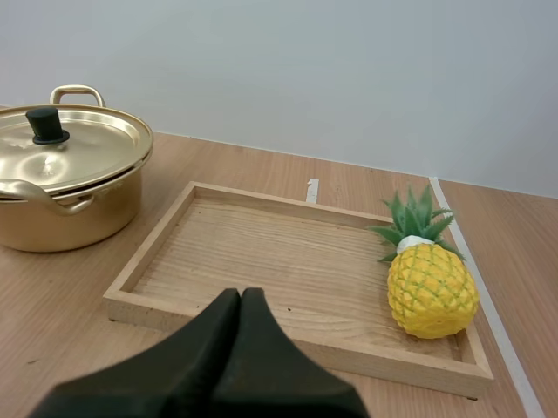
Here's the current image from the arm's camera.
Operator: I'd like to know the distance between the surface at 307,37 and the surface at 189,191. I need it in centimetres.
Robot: 22.6 cm
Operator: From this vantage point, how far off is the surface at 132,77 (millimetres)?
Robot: 454 mm
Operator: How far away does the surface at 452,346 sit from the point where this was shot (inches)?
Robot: 9.6 in
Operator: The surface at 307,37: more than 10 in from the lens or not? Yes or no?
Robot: Yes
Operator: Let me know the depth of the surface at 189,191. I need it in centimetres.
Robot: 34.1 cm
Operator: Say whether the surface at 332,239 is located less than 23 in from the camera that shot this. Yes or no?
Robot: Yes
